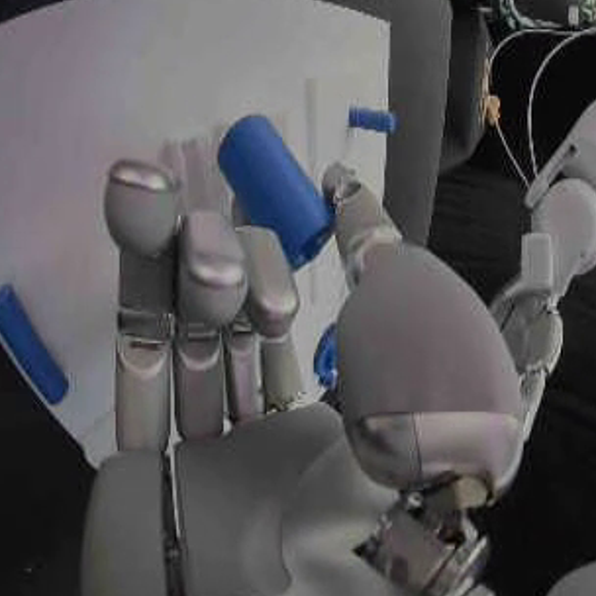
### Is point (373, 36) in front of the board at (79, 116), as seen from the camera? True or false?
false

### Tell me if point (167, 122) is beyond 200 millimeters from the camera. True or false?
false

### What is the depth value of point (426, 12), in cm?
Somewhere near 29.4 centimeters.

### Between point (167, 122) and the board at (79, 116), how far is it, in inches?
1.8 inches

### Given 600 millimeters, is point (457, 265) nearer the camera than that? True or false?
false

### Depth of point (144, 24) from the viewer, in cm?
That's 8.3 centimeters.

